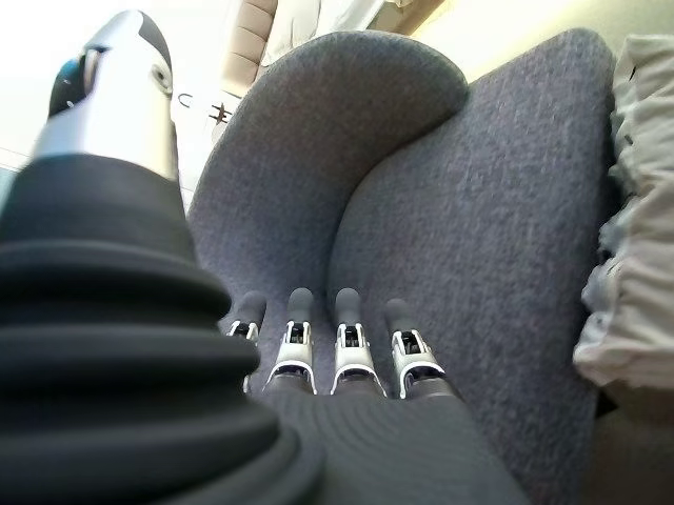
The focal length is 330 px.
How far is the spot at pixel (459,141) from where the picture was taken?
535 millimeters
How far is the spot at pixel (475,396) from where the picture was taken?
383 millimeters
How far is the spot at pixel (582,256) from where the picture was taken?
382 millimeters
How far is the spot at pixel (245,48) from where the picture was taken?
1963 millimeters
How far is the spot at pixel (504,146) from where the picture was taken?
457 millimeters
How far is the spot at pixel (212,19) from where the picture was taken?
1915 millimeters
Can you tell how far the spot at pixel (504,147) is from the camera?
456 millimeters
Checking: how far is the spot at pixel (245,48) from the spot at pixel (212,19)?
233 millimeters
